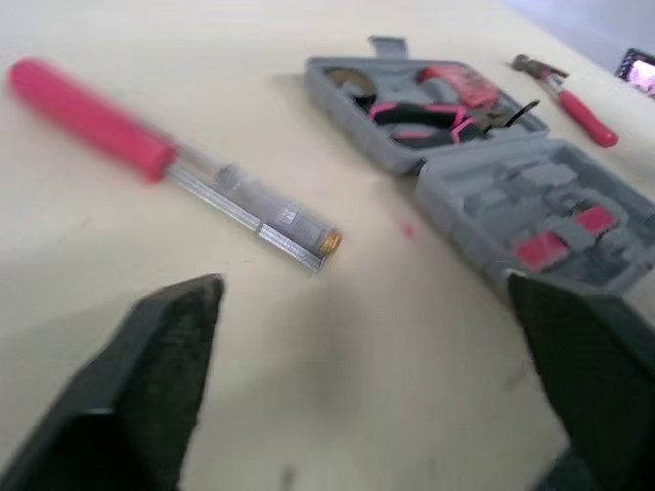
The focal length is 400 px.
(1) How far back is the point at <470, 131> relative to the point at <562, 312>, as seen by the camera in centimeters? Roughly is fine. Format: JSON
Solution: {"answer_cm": 21}
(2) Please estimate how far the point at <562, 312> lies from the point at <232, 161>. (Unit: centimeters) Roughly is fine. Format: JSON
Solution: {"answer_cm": 17}
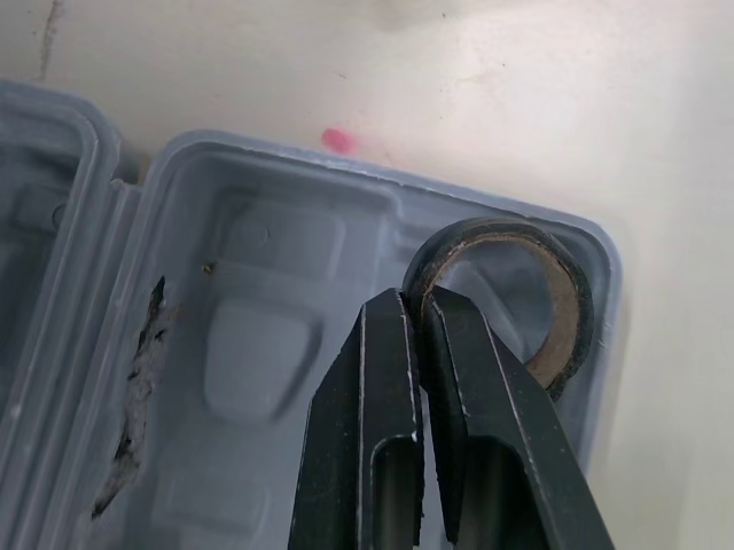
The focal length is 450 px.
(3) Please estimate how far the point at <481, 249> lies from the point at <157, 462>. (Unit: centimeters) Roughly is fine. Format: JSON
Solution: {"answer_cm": 10}
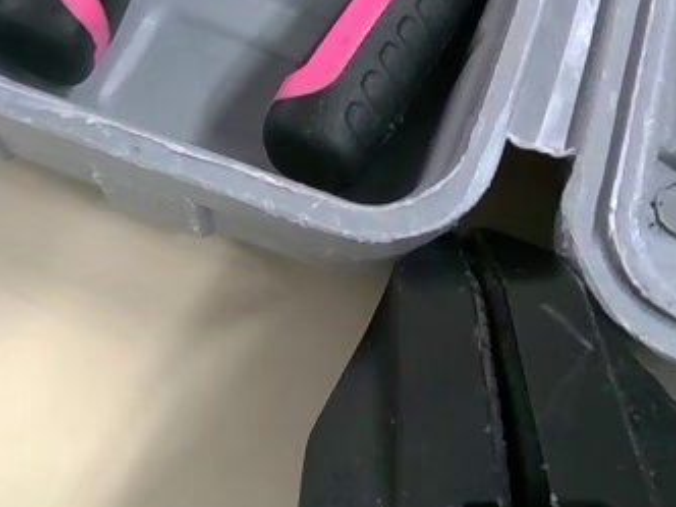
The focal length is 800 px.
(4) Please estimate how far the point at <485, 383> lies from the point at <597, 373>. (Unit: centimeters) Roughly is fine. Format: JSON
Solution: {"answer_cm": 1}
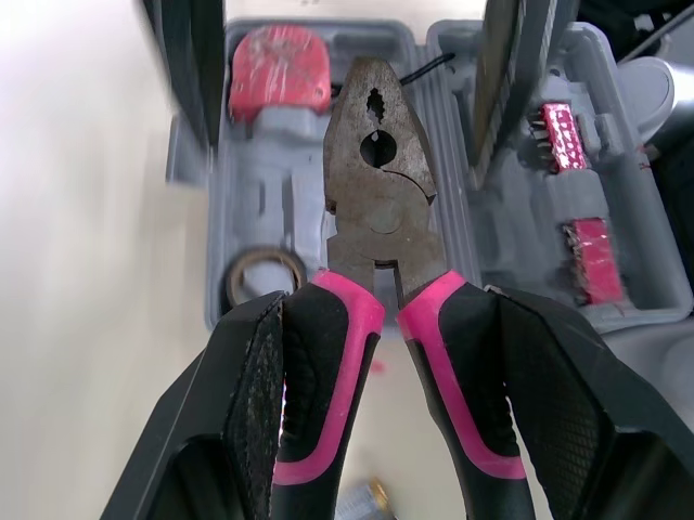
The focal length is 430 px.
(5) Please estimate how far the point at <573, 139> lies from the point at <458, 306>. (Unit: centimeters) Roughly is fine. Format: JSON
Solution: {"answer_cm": 20}
